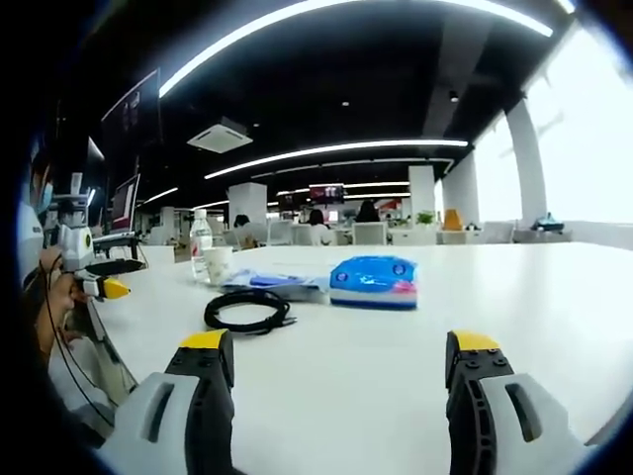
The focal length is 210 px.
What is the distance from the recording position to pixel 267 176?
5.373 metres

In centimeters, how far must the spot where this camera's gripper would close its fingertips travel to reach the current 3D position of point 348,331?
11.7

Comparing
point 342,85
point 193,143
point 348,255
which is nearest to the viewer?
point 348,255

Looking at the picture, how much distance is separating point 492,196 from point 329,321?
4.438m

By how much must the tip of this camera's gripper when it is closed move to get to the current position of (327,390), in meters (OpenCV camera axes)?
(-0.019, 0.061, 0.004)

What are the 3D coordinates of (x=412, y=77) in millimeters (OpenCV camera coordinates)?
(997, -2147, 2037)

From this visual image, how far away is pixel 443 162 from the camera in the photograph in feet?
17.145

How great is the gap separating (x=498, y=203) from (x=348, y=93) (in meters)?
3.227

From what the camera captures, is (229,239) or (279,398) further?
(229,239)

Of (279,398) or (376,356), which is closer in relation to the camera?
(279,398)

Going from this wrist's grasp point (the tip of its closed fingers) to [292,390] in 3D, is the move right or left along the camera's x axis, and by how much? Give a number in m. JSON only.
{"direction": "left", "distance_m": 0.046}

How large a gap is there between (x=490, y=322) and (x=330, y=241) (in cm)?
321.9

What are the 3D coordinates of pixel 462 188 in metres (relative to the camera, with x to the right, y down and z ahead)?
(3.301, -1.357, 4.751)

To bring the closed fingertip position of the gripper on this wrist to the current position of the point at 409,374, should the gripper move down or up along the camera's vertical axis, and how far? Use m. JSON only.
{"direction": "down", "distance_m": 0.058}

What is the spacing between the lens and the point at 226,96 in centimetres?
221.2

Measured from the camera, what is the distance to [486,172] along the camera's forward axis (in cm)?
344.1

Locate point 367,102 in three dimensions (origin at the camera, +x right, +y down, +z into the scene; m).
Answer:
(0.468, -2.155, 2.771)

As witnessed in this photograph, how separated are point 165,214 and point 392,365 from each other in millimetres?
6522

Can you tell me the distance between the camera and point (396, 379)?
139 millimetres

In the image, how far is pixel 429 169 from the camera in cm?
532.6

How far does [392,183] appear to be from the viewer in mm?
5551

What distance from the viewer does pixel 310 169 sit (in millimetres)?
5463

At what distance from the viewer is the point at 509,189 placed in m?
2.586

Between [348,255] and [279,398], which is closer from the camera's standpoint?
[279,398]

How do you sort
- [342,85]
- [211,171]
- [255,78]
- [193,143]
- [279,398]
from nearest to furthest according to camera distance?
[279,398] → [255,78] → [342,85] → [193,143] → [211,171]

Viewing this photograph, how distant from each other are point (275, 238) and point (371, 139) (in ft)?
9.378

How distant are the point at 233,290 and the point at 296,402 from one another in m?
0.298
